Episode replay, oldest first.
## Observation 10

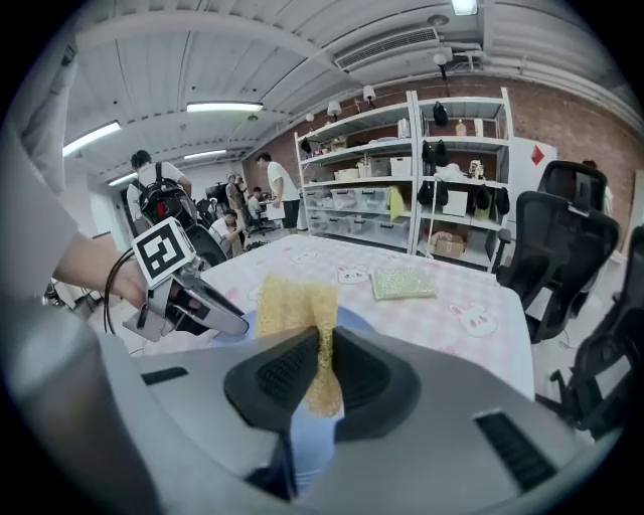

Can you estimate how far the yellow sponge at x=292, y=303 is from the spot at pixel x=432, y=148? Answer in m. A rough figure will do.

1.9 m

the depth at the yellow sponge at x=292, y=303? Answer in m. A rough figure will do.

0.1 m

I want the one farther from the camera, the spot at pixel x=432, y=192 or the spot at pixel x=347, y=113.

the spot at pixel x=347, y=113

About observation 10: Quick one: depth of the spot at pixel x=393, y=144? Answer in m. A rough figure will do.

1.4 m

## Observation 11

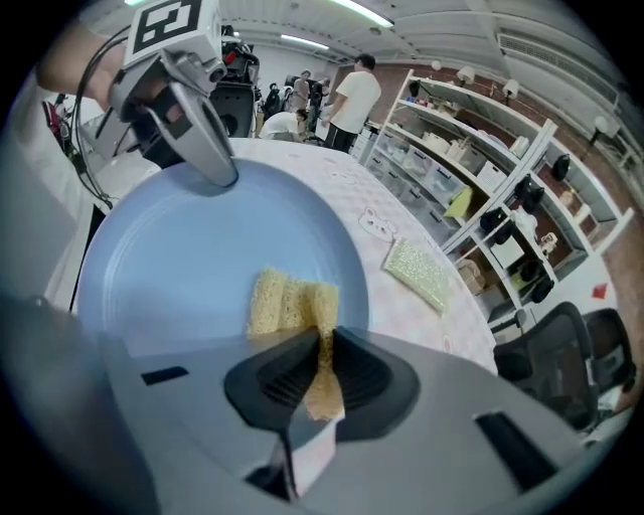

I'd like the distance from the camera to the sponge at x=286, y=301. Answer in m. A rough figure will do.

0.1 m

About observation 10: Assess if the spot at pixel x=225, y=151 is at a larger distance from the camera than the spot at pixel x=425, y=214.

yes

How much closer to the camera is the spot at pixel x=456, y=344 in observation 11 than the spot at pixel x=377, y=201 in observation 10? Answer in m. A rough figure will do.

1.6 m

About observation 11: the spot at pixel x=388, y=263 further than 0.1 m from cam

yes

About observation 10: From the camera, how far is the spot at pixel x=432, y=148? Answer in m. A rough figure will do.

1.2 m

